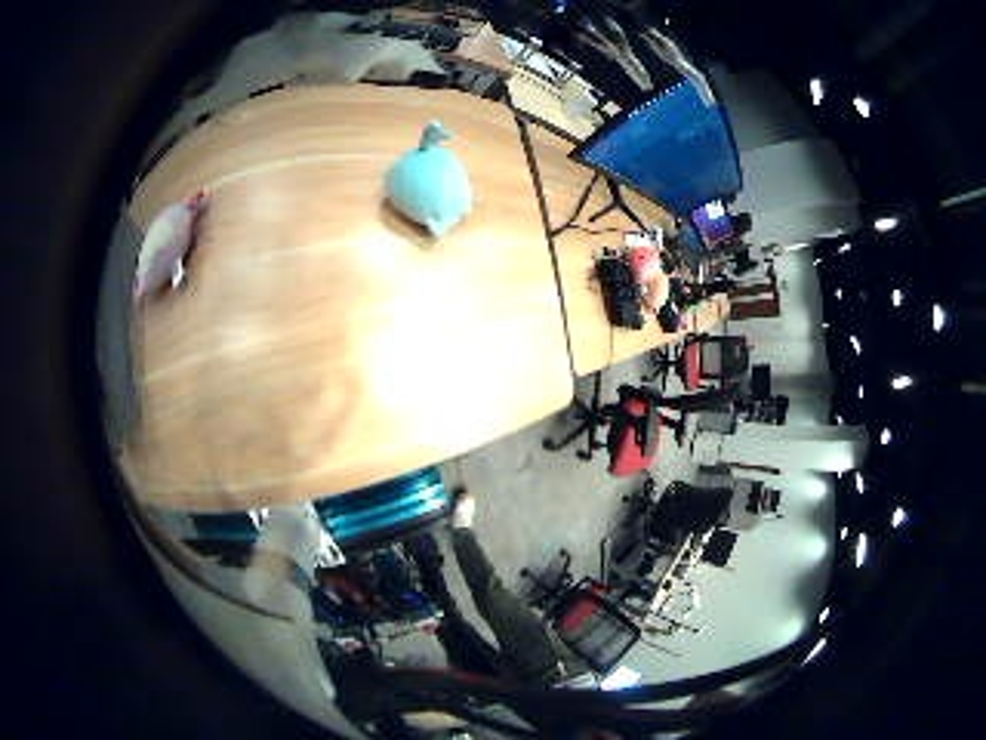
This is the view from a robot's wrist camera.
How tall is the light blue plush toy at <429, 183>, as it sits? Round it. The light blue plush toy at <429, 183> stands 9 cm high.
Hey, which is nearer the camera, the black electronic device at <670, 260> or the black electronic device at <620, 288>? In the depth comparison of the black electronic device at <670, 260> and the black electronic device at <620, 288>, the closer one is the black electronic device at <620, 288>.
